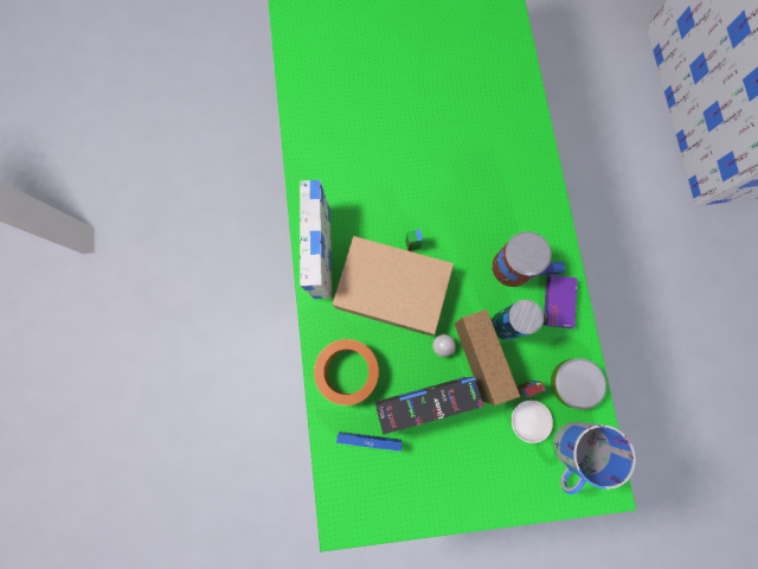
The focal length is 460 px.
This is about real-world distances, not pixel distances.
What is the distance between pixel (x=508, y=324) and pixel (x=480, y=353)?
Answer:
6.5 centimeters
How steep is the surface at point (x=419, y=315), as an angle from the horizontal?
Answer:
0°
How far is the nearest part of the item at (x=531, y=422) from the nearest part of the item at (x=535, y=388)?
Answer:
1.1 centimeters
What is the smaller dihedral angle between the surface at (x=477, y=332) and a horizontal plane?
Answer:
0°
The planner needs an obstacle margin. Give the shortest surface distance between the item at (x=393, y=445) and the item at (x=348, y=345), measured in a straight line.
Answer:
4.8 centimeters
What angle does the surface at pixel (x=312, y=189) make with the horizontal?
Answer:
0°
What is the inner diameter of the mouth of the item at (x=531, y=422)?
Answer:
6.7 centimeters
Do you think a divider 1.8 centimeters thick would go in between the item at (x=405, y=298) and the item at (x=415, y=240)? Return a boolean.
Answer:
false
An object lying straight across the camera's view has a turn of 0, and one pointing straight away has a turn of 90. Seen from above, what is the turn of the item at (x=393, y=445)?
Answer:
7°
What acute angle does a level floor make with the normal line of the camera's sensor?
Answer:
79°
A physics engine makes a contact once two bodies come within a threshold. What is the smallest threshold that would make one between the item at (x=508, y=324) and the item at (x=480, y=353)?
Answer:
1.8 centimeters
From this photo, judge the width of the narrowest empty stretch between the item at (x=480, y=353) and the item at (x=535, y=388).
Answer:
1.9 centimeters
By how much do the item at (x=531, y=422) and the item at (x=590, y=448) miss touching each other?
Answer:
1.3 centimeters
